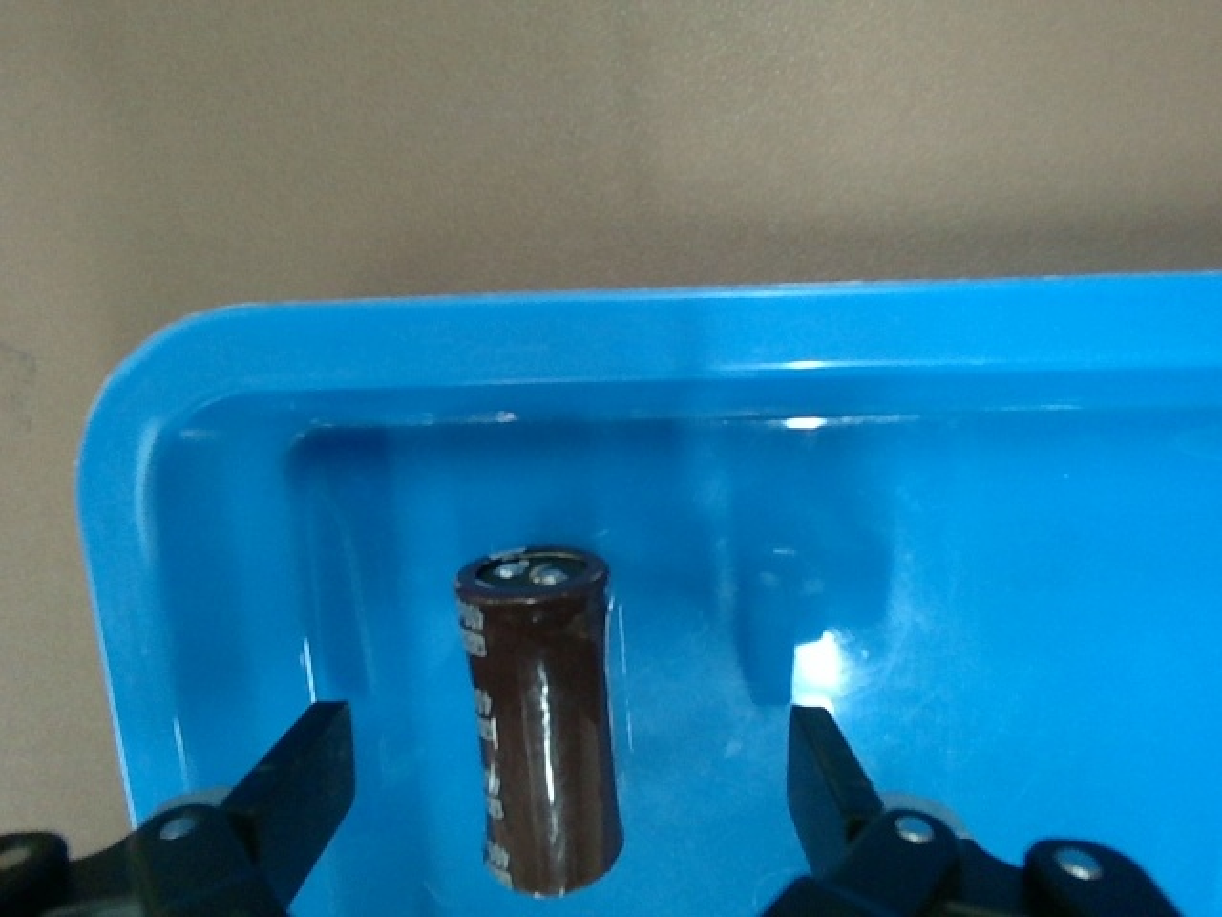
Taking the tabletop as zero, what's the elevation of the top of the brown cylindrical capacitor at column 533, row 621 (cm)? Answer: It reaches 3.0cm.
